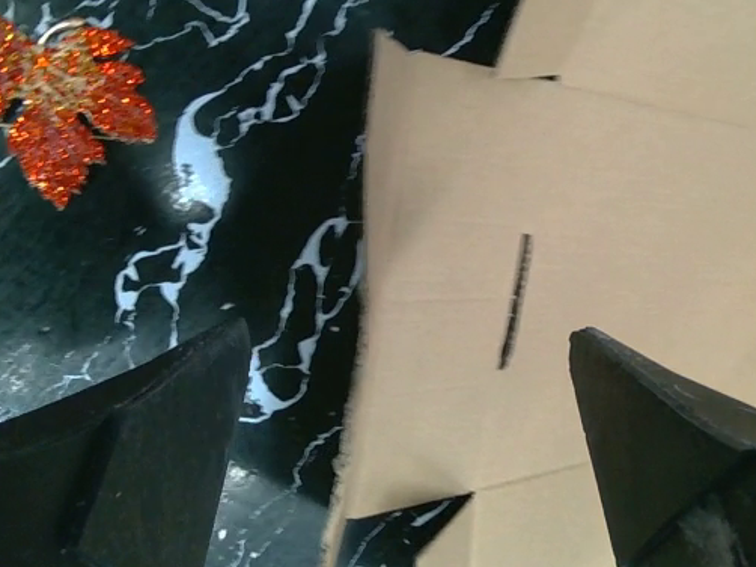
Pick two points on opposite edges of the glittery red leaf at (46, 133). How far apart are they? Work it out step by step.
True span: about 4.2 cm
Opposite edges: (42, 195), (54, 28)
Span in pixels = sqrt((54 - 42)^2 + (195 - 28)^2) = 167 px
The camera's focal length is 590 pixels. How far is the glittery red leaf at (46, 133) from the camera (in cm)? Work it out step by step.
Distance = focal length * true span / span in pixels = 590 * 4.2 / 167 = 14.8 cm
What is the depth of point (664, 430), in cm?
9.4
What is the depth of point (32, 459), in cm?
6.6
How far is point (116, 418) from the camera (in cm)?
8.5
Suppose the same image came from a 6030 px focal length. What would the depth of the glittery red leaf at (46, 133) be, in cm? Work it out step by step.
Distance = focal length * true span / span in pixels = 6030 * 4.2 / 167 = 151.7 cm
